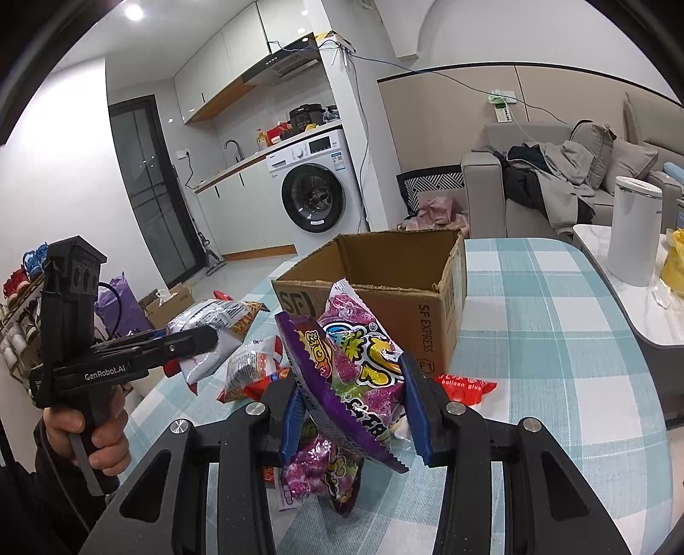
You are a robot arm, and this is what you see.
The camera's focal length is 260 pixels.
<question>Which is more close to camera, the balloon glue pack at (466, 384) or the purple candy bag at (355, 363)? Use a full sentence.</question>
<answer>Comparing the balloon glue pack at (466, 384) with the purple candy bag at (355, 363), the nearer to the camera is the purple candy bag.</answer>
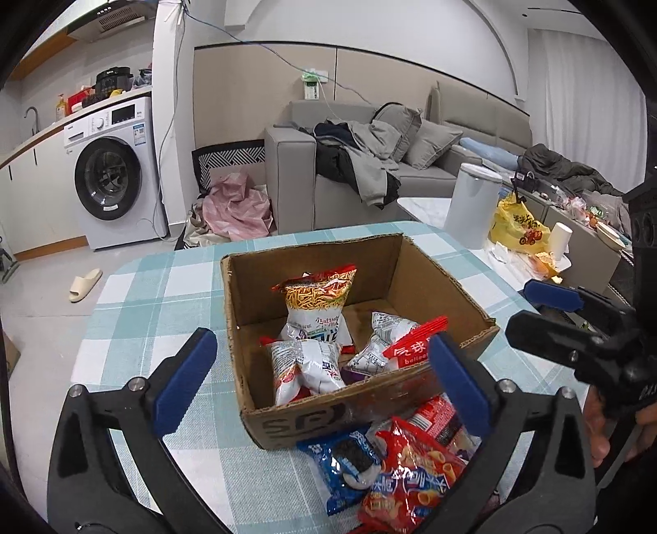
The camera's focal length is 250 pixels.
<question>Which is more close to camera, the upright noodle-snack bag at (316, 304) or the white crumpled bag at (304, 368)? Use a full sentence.</question>
<answer>Comparing the upright noodle-snack bag at (316, 304) with the white crumpled bag at (304, 368), the nearer to the camera is the white crumpled bag.</answer>
